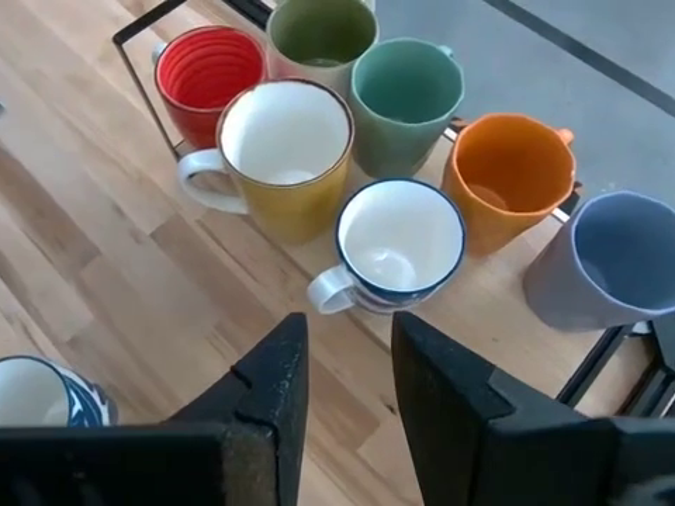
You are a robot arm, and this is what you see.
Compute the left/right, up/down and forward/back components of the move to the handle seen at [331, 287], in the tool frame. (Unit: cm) right 0.3; down 6.9; forward 17.4
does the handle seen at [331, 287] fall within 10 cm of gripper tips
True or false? False
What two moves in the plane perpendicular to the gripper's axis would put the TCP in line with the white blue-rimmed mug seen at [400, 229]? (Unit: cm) right 6.0; down 5.2
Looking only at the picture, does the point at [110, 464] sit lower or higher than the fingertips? Lower
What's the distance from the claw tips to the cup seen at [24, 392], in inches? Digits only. 12.9
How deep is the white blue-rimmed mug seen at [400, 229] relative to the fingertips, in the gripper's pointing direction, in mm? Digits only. 245
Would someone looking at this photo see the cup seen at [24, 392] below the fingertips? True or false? True
